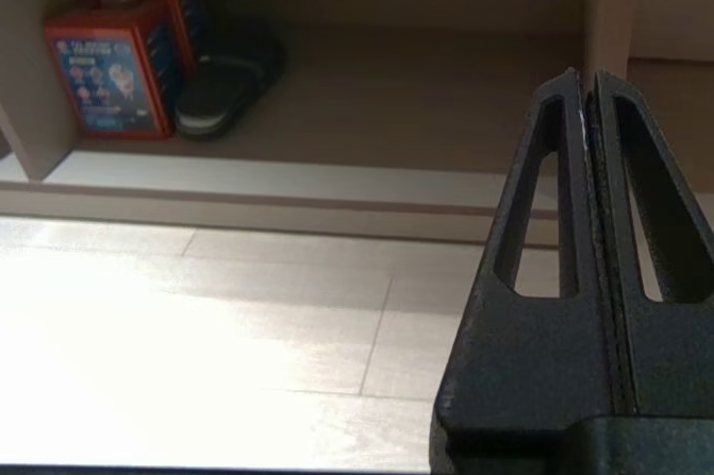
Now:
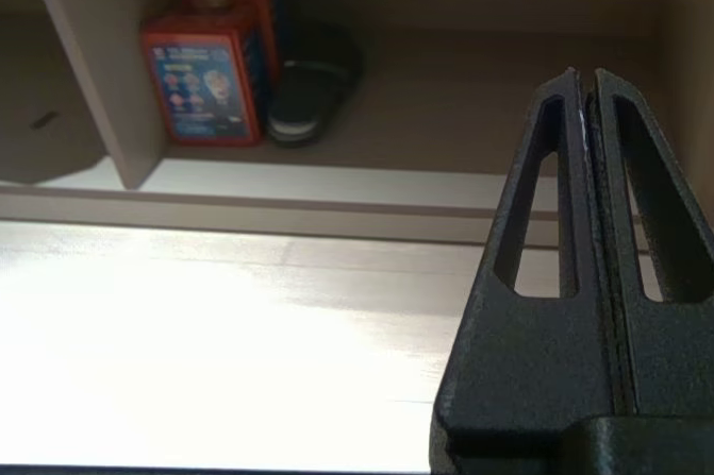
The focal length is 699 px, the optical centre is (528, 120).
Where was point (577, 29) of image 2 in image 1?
[503, 25]
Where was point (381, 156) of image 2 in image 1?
[287, 150]
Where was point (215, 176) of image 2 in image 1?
[121, 169]
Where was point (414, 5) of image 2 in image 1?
[341, 2]
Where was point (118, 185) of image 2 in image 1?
[23, 177]
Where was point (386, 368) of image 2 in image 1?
[269, 357]
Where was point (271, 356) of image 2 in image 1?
[158, 345]
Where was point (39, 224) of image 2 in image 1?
out of view
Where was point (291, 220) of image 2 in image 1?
[193, 212]
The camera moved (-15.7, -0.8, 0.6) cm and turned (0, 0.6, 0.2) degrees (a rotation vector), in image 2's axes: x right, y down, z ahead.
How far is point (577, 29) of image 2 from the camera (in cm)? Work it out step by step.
In image 1: (503, 25)
Lens distortion: small
Corrected for the turn = (503, 25) rotated by (0, -0.6, -0.2) degrees = (495, 25)
Disparity in x = 495 - 577 = -82 px
Pixels from centre = 495 - 528 = -33 px
Depth = (focal length * move right - pixels from centre * move ahead) / disparity = (699 * (-15.7) - (-33) * 0.6) / (-82) = (-10974.3 - (-19.8)) / (-82) = -10954.5 / (-82) = 133.6 cm
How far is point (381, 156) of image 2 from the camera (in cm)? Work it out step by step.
In image 1: (287, 150)
Lens distortion: small
Corrected for the turn = (287, 150) rotated by (0, -0.6, -0.2) degrees = (279, 151)
Disparity in x = 279 - 381 = -102 px
Pixels from centre = 279 - 528 = -249 px
Depth = (focal length * move right - pixels from centre * move ahead) / disparity = (699 * (-15.7) - (-249) * 0.6) / (-102) = (-10974.3 - (-149.4)) / (-102) = -10824.9 / (-102) = 106.1 cm
